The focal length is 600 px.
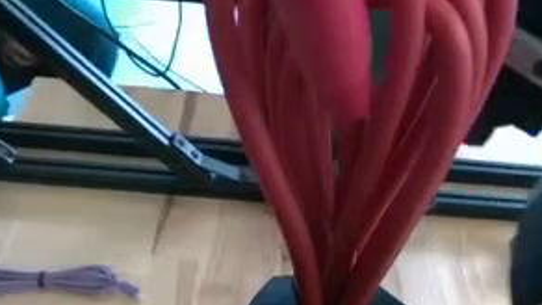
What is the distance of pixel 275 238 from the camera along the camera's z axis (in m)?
0.578

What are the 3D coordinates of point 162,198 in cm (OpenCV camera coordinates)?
(-11.0, 4.7, 60.8)

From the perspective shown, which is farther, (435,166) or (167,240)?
(167,240)

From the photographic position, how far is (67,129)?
2.126 ft

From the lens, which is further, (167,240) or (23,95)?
(23,95)

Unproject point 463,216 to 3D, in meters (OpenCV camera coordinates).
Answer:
(0.202, 0.068, 0.628)

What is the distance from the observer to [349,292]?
88 mm

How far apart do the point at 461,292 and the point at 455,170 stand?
0.160m

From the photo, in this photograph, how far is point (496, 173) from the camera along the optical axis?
664 mm

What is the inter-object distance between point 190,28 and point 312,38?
88.0 centimetres

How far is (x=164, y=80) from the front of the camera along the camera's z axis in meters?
0.807

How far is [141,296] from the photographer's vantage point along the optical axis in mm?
510

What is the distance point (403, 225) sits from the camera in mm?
83

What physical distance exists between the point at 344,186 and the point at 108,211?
532 mm

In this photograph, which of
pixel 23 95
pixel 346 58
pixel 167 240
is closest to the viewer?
pixel 346 58

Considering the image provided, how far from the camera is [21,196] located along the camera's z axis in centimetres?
59.2

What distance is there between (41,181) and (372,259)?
576 millimetres

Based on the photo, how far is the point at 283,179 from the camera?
0.084 meters

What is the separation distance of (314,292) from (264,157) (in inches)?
0.86

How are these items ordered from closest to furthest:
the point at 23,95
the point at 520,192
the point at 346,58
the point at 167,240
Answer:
the point at 346,58 < the point at 167,240 < the point at 520,192 < the point at 23,95

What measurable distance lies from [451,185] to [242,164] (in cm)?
23.0

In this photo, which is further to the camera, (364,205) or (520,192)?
(520,192)

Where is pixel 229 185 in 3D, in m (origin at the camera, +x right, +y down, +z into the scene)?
(-0.042, 0.033, 0.606)
